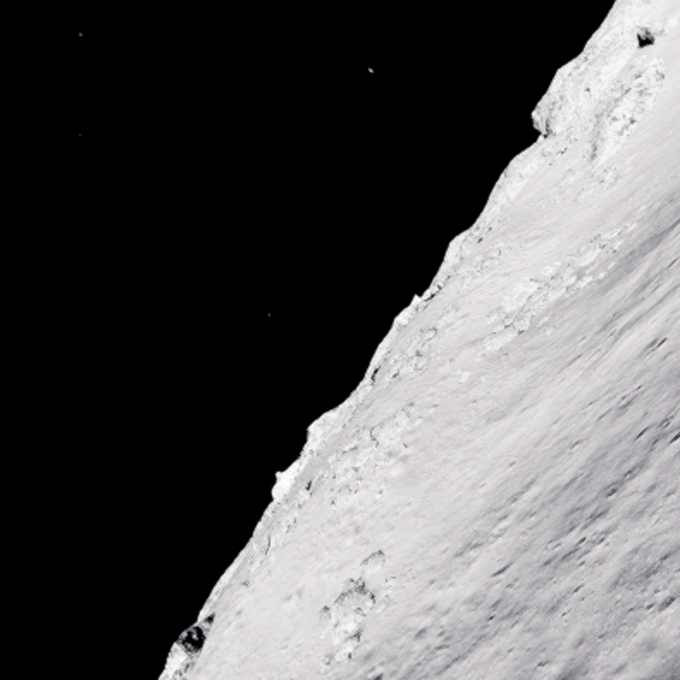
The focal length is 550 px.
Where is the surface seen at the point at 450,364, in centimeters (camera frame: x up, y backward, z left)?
(-162, -3547, -713)

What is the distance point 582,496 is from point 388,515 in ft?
45.9

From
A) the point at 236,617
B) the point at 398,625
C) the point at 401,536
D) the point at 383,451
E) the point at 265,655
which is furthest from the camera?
the point at 236,617

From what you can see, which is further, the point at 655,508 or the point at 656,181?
the point at 656,181

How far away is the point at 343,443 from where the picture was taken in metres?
41.5

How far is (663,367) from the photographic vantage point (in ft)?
52.4

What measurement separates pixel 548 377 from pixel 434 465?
6.98 meters

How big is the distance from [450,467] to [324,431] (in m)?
29.5

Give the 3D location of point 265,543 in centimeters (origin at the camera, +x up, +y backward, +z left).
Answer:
(-1500, -3999, 538)

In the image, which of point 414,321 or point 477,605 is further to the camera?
point 414,321

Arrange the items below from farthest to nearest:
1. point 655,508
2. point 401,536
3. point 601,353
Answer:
point 401,536 → point 601,353 → point 655,508

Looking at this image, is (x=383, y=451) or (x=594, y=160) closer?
(x=383, y=451)

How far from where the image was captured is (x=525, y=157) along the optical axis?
2643 inches

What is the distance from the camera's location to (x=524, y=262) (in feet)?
135

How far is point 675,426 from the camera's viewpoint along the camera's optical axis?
13.1 m

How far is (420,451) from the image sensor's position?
29382mm

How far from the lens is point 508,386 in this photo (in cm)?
2713

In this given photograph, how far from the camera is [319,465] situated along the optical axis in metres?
43.7

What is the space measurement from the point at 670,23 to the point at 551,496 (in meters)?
54.8

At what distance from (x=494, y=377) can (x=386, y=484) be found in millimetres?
8199

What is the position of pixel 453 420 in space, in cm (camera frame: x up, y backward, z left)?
(-431, -2889, -600)

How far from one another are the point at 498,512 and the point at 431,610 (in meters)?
4.05

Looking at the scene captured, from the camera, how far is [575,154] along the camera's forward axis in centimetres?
5205
